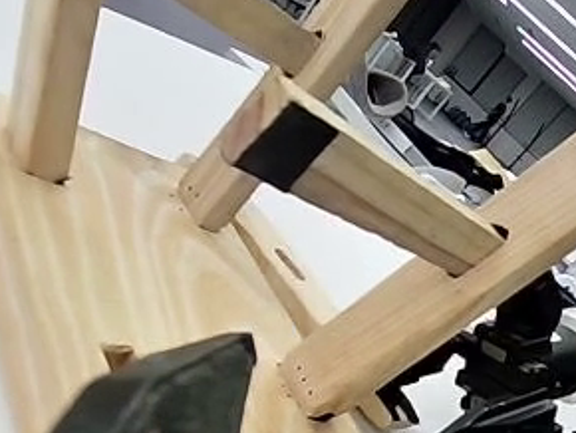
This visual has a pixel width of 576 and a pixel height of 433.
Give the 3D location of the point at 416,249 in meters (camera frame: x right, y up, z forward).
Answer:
(0.050, -0.012, 0.233)

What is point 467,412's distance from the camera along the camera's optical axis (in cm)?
33.7

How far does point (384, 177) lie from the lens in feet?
0.668

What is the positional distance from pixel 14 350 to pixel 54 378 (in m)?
0.023

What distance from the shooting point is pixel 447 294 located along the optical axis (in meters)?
0.255

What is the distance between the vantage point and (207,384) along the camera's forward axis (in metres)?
0.082

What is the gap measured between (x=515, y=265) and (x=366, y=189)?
0.085 m

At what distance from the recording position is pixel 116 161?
0.355 metres

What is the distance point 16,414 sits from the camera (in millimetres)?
216

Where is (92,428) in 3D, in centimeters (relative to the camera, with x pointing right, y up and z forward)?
(-2.0, -2.2, 6.5)

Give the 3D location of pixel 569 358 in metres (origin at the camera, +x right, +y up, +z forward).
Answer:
(0.170, -0.084, 0.336)

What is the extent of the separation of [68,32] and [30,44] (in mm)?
19

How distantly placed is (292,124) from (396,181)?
48mm

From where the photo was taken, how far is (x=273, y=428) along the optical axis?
9.86 inches

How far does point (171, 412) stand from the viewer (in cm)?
7.2

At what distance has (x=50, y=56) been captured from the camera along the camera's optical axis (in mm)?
278
